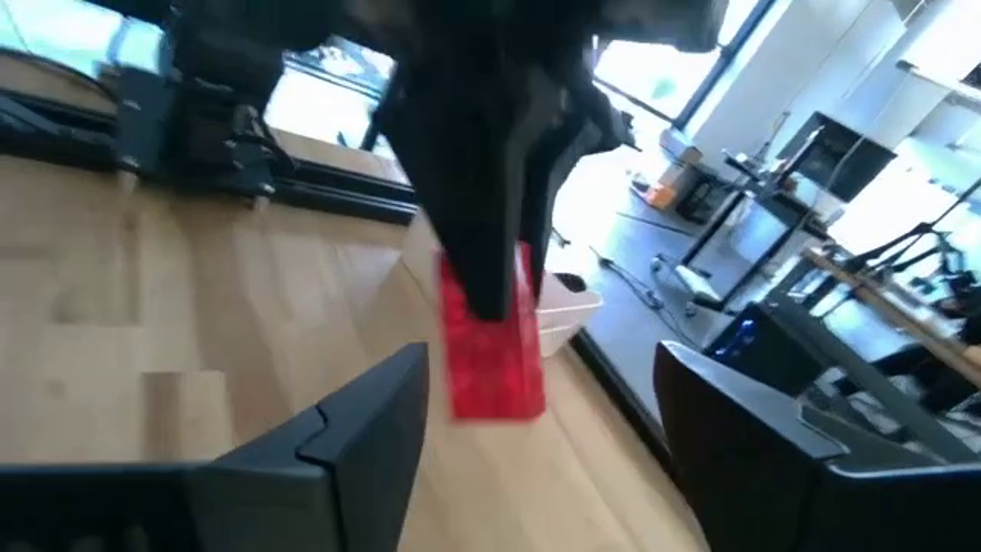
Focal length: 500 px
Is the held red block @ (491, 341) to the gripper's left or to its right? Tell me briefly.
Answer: My answer: left.
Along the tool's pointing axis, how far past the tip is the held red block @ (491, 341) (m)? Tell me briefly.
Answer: Looks like 0.039 m.
